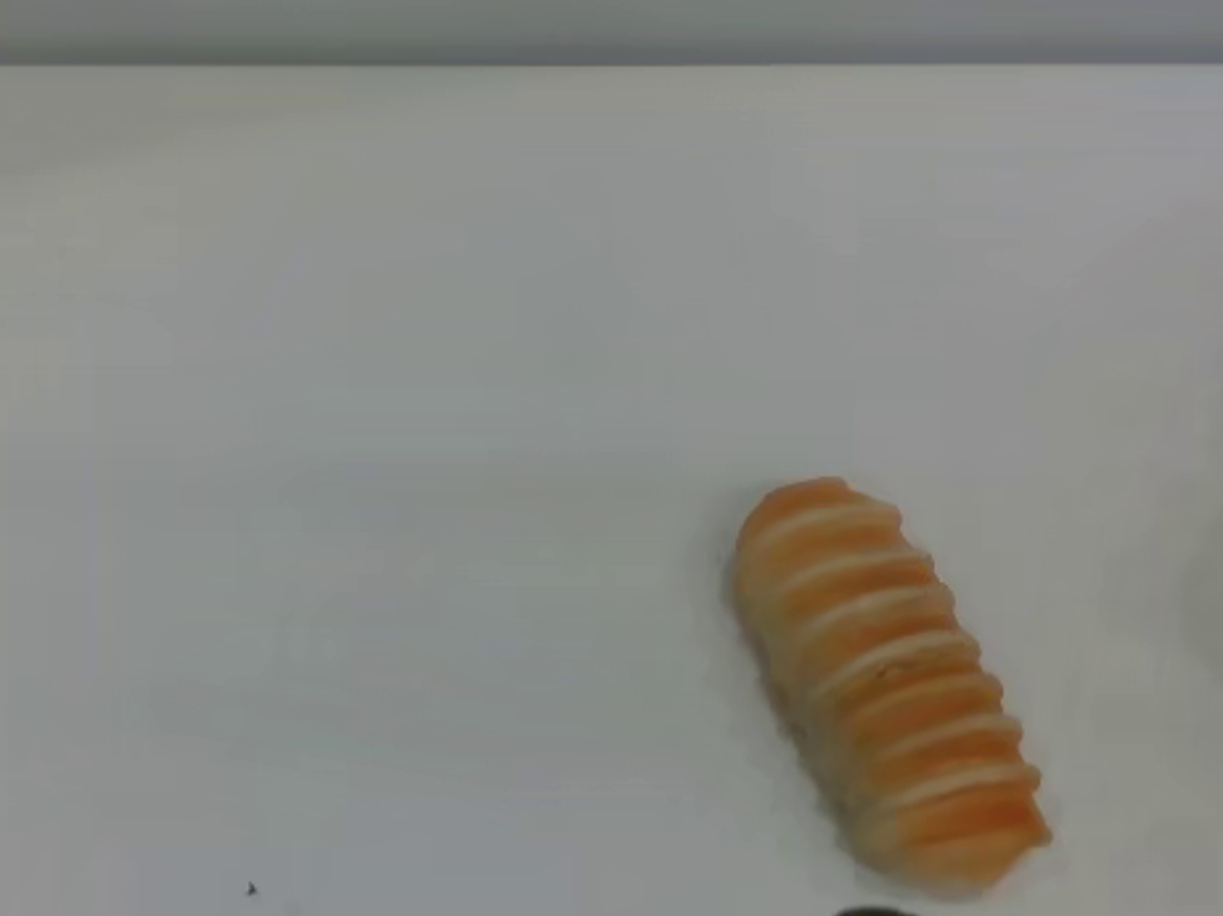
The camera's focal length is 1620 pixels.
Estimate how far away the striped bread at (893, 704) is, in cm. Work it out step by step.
Physical size ≈ 14.5 cm
Edge pixels: (780, 490), (988, 883)
Size in pixels = √((988 - 780)² + (883 - 490)²) = 445 px
Distance = focal length × physical size / size in pixels = 1620 × 14.5 / 445 = 52.8 cm
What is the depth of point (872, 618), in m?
0.513
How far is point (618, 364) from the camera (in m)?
0.607
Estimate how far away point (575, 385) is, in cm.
60.2
